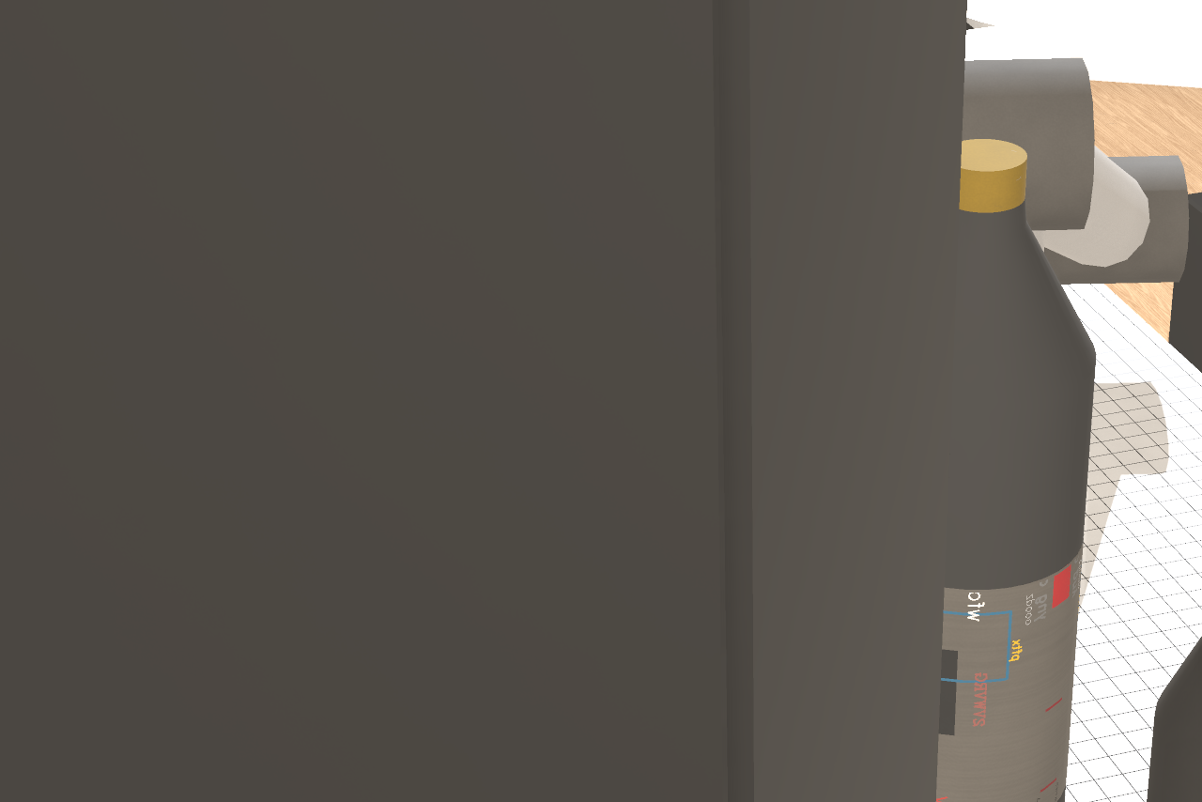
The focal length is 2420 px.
Input: From where this photo was taken, how far away is the spot at pixel <160, 8> in mm?
Output: 627
Input: If I'm looking through this camera, how far away is the spot at pixel <272, 77> in mm?
Output: 621
Input: Need depth of the spot at pixel <1031, 605> from the camera. Report lengths in mm.
Output: 907
Input: From the camera, how far is the spot at pixel <1034, 683> in mm?
Output: 925
Input: Order the spot at pixel <694, 340> and the spot at pixel <1141, 274> by distance to the camera: which is closest?
Output: spot at pixel <694, 340>
Input: Determine the distance from the spot at pixel <694, 340> to the spot at pixel <160, 8>. Report lengths in mm.
Output: 165
